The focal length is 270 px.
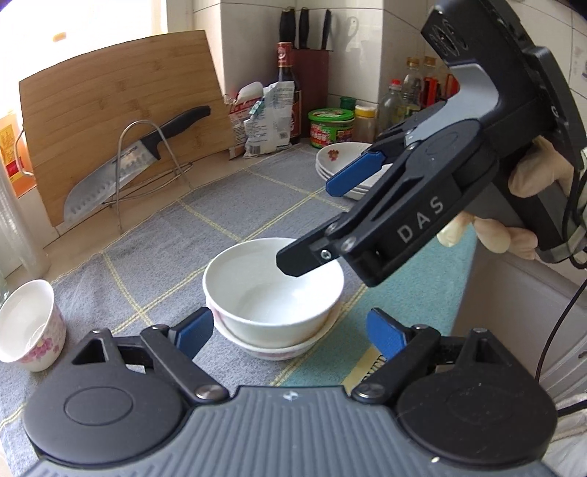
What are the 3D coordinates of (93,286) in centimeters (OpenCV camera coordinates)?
(-25.0, 5.1, 28.0)

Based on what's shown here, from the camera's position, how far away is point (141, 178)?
0.38 m

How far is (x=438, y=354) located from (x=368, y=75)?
662 mm

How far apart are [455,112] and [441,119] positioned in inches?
0.40

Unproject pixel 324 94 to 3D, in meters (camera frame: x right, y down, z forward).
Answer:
(0.086, -0.387, 0.616)

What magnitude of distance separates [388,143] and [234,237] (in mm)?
238

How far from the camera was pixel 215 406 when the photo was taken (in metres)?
0.05

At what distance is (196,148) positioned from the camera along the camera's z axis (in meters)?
0.43

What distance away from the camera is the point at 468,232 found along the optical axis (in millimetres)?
367

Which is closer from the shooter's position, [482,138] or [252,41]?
[482,138]

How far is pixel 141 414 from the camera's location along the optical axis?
47 mm

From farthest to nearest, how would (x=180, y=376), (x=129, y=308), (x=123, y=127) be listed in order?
(x=123, y=127)
(x=129, y=308)
(x=180, y=376)

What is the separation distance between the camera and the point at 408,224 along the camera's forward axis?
87 mm

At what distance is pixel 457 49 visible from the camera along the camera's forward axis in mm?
88

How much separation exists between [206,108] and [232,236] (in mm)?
232

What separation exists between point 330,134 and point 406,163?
1.616ft

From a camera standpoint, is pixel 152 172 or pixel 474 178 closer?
pixel 474 178

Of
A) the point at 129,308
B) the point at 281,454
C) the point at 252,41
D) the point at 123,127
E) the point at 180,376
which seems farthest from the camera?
the point at 252,41

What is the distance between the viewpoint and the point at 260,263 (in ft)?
0.78

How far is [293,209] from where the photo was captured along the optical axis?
404 mm

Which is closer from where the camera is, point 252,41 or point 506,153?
point 506,153

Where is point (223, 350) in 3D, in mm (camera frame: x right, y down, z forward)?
(-61, 96, 234)

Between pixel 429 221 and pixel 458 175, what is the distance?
0.85 inches
